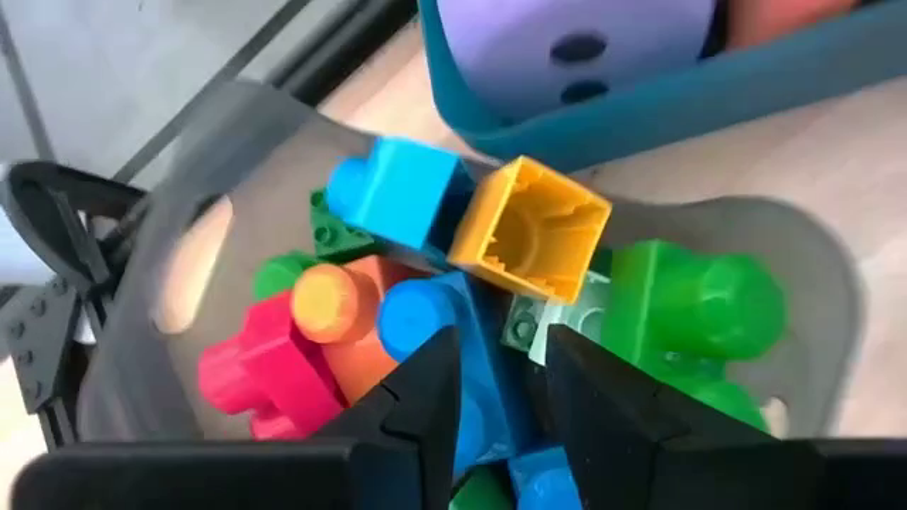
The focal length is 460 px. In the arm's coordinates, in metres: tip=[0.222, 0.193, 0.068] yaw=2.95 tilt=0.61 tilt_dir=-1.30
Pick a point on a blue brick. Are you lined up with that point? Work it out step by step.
Blue brick: at (475, 371)
Spot straight below the gripper: (521, 342)
Offset right in the picture ≈ -0.012 m
Offset up in the picture ≈ -0.008 m
Picture right, in the arm's axes = (cos(yaw), sin(yaw)) = (cos(2.95), sin(2.95)) = (-0.982, 0.190)
Picture up, in the arm's axes = (-sin(yaw), cos(yaw)) = (-0.190, -0.982)
Move = offset right · picture right + offset up · picture up = -0.012 · (-0.982, 0.190) + (-0.008) · (-0.190, -0.982) = (0.013, 0.006) m
Goal = tip + move = (0.222, 0.193) + (0.013, 0.006) = (0.235, 0.199) m
Distance to move = √(0.013² + 0.006²) = 0.014 m
Lined up (within 0.02 m)? 0.014 < 0.02, so yes
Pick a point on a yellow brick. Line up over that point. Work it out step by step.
Yellow brick: at (532, 230)
Spot straight below the gripper: (521, 342)
Offset right in the picture ≈ 0.005 m
Offset up in the picture ≈ 0.034 m
Picture right, in the arm's axes = (cos(yaw), sin(yaw)) = (cos(2.95), sin(2.95)) = (-0.982, 0.190)
Picture up, in the arm's axes = (-sin(yaw), cos(yaw)) = (-0.190, -0.982)
Move = offset right · picture right + offset up · picture up = 0.005 · (-0.982, 0.190) + 0.034 · (-0.190, -0.982) = (-0.011, -0.032) m
Goal = tip + move = (0.222, 0.193) + (-0.011, -0.032) = (0.211, 0.161) m
Distance to move = √((-0.011)² + (-0.032)²) = 0.034 m
Lined up before moving (within 0.02 m)? 0.034 ≥ 0.02, so no
